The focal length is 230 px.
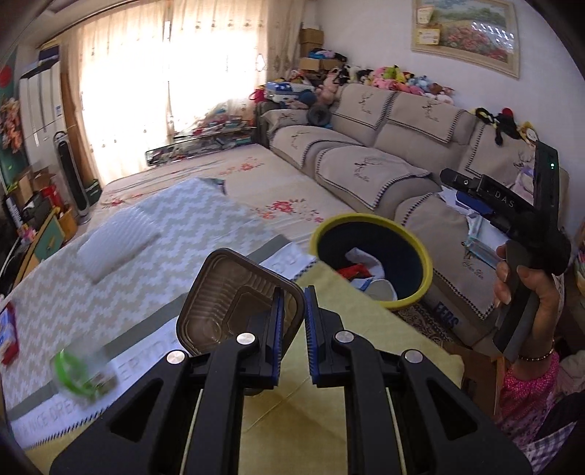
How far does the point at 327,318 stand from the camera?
8.5cm

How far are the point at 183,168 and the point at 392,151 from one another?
184.7cm

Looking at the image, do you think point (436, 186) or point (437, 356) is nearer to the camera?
point (437, 356)

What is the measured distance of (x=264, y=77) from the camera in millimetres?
2292

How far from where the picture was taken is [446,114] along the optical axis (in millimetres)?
1105

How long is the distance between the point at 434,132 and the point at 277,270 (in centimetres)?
158.9

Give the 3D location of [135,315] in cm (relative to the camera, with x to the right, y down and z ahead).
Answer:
(-19.0, 9.1, 21.6)

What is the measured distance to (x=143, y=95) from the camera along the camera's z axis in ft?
5.602

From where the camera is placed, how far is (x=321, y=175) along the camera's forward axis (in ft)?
4.916

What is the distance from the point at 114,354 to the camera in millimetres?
172

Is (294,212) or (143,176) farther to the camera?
(143,176)

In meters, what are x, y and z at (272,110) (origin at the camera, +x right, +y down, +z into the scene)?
(-0.188, -1.320, 1.993)

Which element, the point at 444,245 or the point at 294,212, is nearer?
the point at 444,245

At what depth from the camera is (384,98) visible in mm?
1521

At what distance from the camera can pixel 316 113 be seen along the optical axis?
2.000 m

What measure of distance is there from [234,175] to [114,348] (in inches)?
67.40

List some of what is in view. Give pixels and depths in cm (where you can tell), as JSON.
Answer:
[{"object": "white tissue pack", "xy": [117, 244], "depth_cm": 27.2}, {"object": "yellow cloth", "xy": [328, 388]}, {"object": "zigzag-patterned cover", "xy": [189, 228], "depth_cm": 34.1}, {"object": "yellow-rimmed dark bin", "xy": [372, 267], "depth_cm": 47.4}, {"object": "green-lidded cup", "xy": [79, 372]}, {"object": "beige sofa", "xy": [384, 146], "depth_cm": 157.9}]

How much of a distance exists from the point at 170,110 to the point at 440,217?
274.7cm
